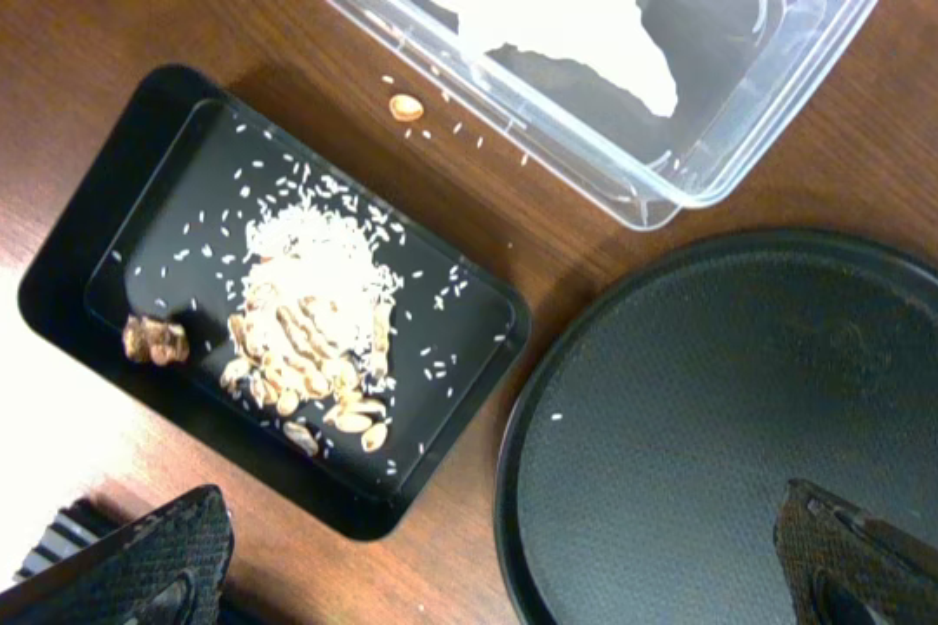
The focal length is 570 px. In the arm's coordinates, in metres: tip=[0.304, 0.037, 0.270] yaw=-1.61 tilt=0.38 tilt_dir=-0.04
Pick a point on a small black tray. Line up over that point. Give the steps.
Small black tray: pixel (188, 138)
Going straight down, the gripper lands at: (508, 332)
Gap right in the image ≈ -0.209 m
Gap up in the image ≈ 0.126 m
Image right, in the arm's axes = (cos(yaw), sin(yaw)) = (cos(-1.61), sin(-1.61)) = (-0.039, -0.999)
Image up, in the arm's axes = (-sin(yaw), cos(yaw)) = (0.999, -0.039)
Move = gap right × image right + gap up × image up = -0.209 × (-0.039, -0.999) + 0.126 × (0.999, -0.039) = (0.134, 0.204) m
New position = tip + move = (0.304, 0.037) + (0.134, 0.204) = (0.438, 0.241) m
Length of the move = √(0.134² + 0.204²) = 0.244 m
Lined up before moving (within 0.02 m)? 0.244 ≥ 0.02, so no
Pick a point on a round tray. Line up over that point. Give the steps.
Round tray: pixel (787, 356)
Going straight down, the gripper lands at: (508, 332)
Gap right in the image ≈ 0.187 m
Gap up in the image ≈ -0.015 m
Image right, in the arm's axes = (cos(yaw), sin(yaw)) = (cos(-1.61), sin(-1.61)) = (-0.039, -0.999)
Image up, in the arm's axes = (-sin(yaw), cos(yaw)) = (0.999, -0.039)
Move = gap right × image right + gap up × image up = 0.187 × (-0.039, -0.999) + (-0.015) × (0.999, -0.039) = (-0.022, -0.186) m
New position = tip + move = (0.304, 0.037) + (-0.022, -0.186) = (0.282, -0.149) m
Length of the move = √((-0.022)² + (-0.186)²) = 0.187 m
Lined up before moving (within 0.02 m)? 0.187 ≥ 0.02, so no
